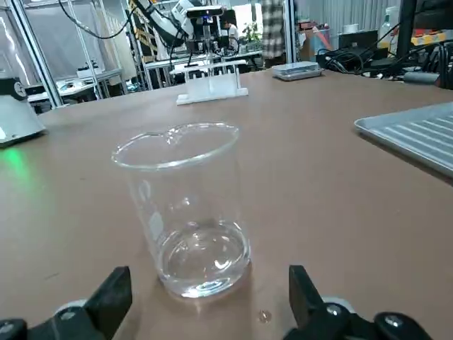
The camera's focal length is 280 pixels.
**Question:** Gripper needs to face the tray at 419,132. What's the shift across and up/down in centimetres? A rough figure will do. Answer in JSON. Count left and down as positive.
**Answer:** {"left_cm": -27, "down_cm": -8}

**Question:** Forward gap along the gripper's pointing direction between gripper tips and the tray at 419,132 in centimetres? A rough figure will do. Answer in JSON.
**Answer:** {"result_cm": 22}

